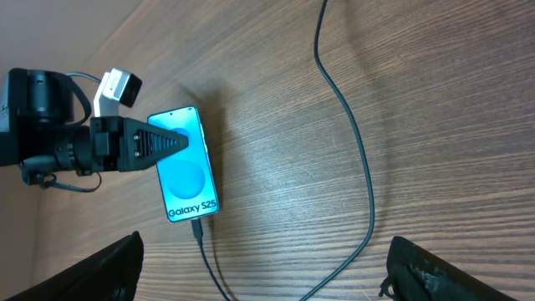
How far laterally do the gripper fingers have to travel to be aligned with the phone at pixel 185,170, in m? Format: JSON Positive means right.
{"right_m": -0.105}
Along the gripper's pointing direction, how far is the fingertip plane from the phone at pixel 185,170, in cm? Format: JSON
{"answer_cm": 23.5}
